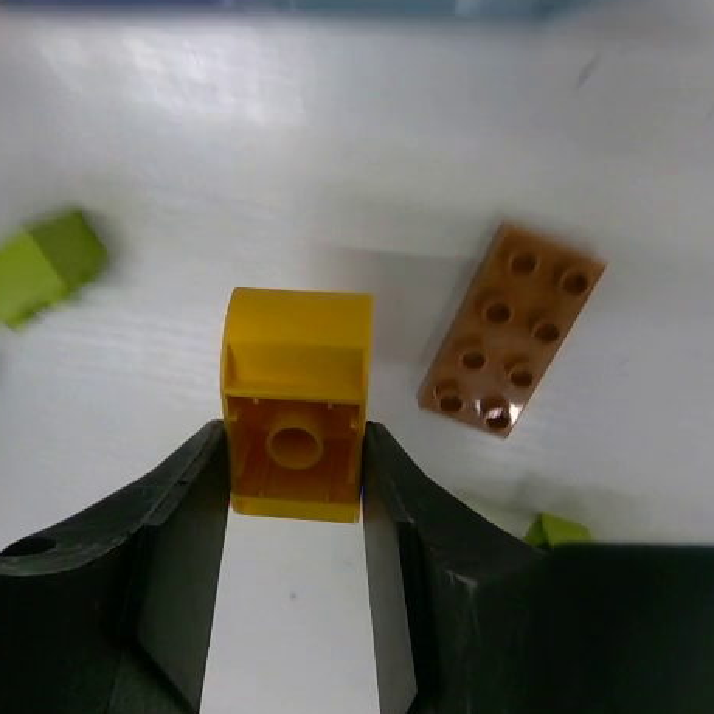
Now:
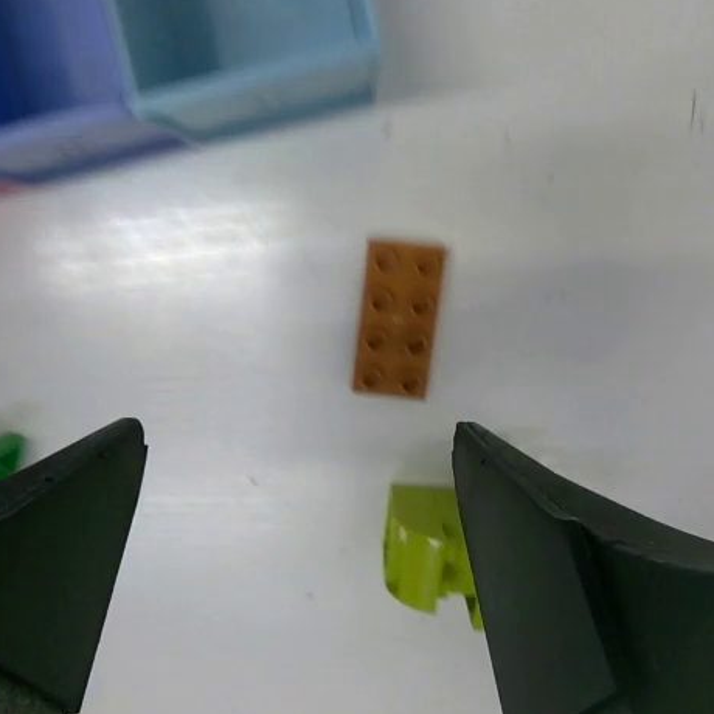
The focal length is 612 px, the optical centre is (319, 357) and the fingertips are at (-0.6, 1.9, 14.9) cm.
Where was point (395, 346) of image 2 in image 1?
[495, 370]
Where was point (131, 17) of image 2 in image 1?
out of view
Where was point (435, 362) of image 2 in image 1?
[533, 398]
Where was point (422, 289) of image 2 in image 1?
[558, 311]
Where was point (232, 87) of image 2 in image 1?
out of view
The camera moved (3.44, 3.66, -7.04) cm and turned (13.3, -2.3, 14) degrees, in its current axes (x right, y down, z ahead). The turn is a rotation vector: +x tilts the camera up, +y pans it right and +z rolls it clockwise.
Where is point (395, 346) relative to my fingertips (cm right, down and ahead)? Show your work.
In image 1: (495, 370)
Lens distortion: small
Corrected for the turn = (495, 370) rotated by (-13.3, 2.3, -14) degrees = (542, 467)
Disparity in x = 542 − 395 = 147 px
Pixels from centre = 542 − 319 = 223 px
Depth = (focal length × move right − pixels from centre × move ahead) ÷ disparity = (612 × 3.44 − 223 × (-7.04)) ÷ 147 = (2105.28 − (-1569.92)) ÷ 147 = 3675.2 ÷ 147 = 25.0 cm
Right of the camera = (x − centre x) × depth ÷ focal length = (395 − 319) × 25.0 ÷ 612 = 3.1 cm
Down from the camera = (y − centre y) × depth ÷ focal length = (346 − 357) × 25.0 ÷ 612 = -0.4 cm
From the fingertips = (right, down, depth) − fingertips = (3.1, -0.4, 25.0) − (-0.6, 1.9, 14.9) = (3.7, -2.3, 10.1) cm
Would closing now pinch that exact spot? no
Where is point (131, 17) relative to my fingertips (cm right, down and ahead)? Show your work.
In image 1: out of view, so can't triangulate
Depth by eye ≈ 18.2 cm
Right of the camera = (x − centre x) × depth ÷ focal length = (131 − 319) × 18.2 ÷ 612 = -5.6 cm
Down from the camera = (y − centre y) × depth ÷ focal length = (17 − 357) × 18.2 ÷ 612 = -10.1 cm
From the fingertips = (right, down, depth) − fingertips = (-5.6, -10.1, 18.2) − (-0.6, 1.9, 14.9) = (-5.0, -12.0, 3.3) cm
Would closing now pinch that exact spot? no
